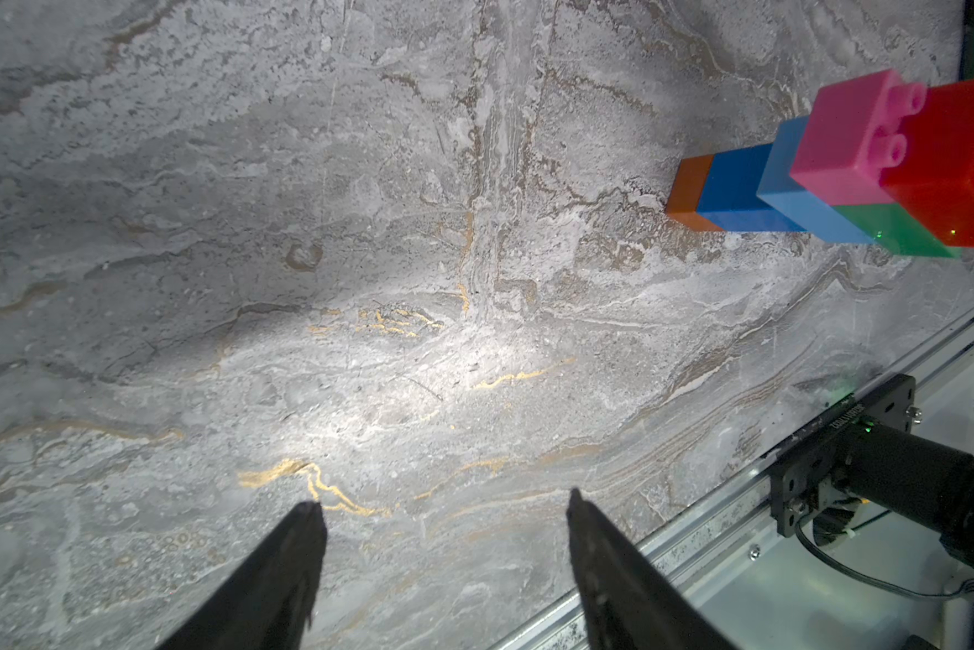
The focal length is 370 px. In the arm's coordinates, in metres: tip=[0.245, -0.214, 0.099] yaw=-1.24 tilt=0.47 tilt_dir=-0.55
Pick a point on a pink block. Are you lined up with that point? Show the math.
Pink block: at (820, 173)
Going straight down, the gripper lands at: (379, 395)
Offset right in the picture ~ 0.146 m
Offset up in the picture ~ 0.089 m
Picture right, in the arm's axes = (cos(yaw), sin(yaw)) = (cos(-1.24), sin(-1.24)) = (0.325, -0.946)
Picture up, in the arm's axes = (-sin(yaw), cos(yaw)) = (0.946, 0.325)
Move = offset right * picture right + offset up * picture up = 0.146 * (0.325, -0.946) + 0.089 * (0.946, 0.325) = (0.132, -0.109) m
Goal = tip + move = (0.245, -0.214) + (0.132, -0.109) = (0.377, -0.323) m
Distance to move = sqrt(0.132**2 + (-0.109)**2) = 0.171 m
Lined up (within 0.02 m)? 0.171 >= 0.02, so no
